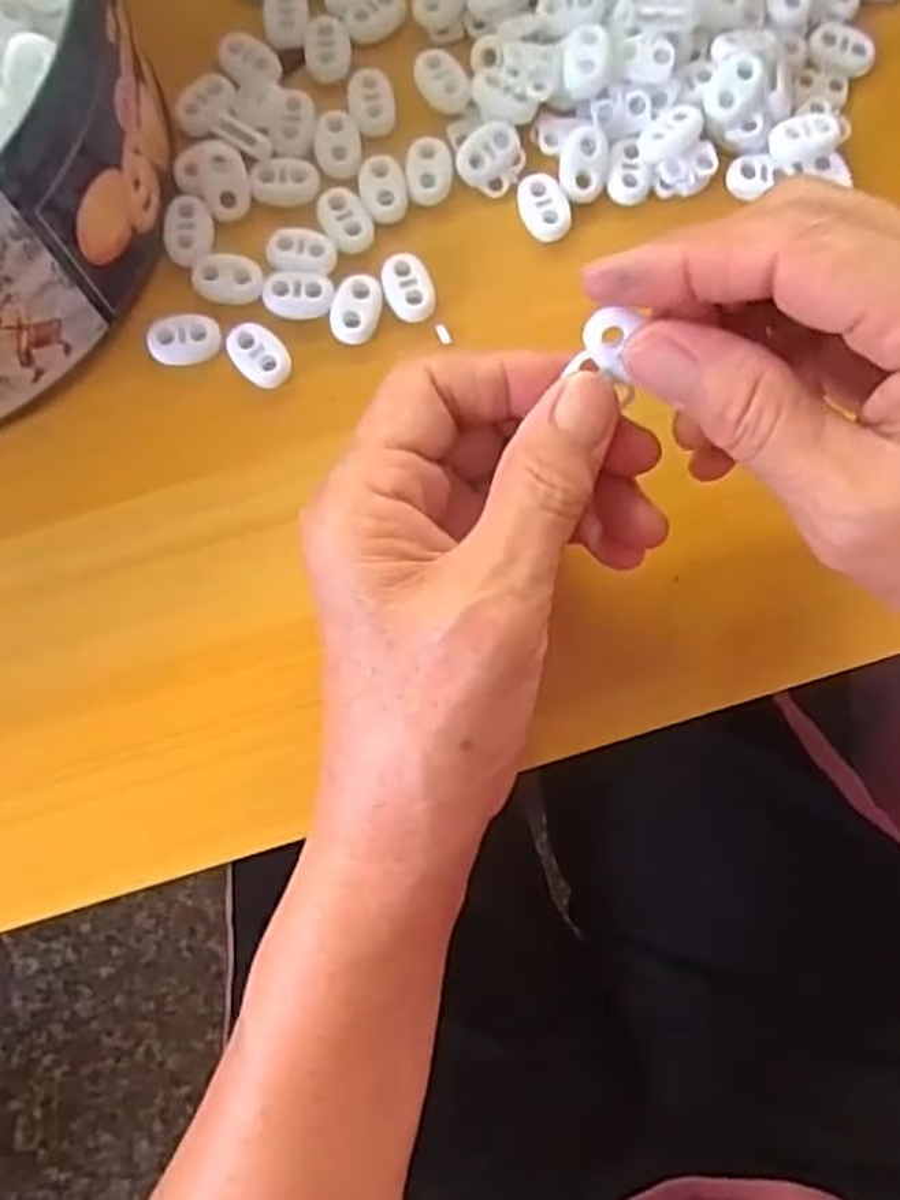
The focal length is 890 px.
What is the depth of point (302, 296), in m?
0.28
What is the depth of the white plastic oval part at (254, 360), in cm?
28.0
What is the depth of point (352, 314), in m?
0.28
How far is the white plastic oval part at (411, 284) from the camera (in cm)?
28.5
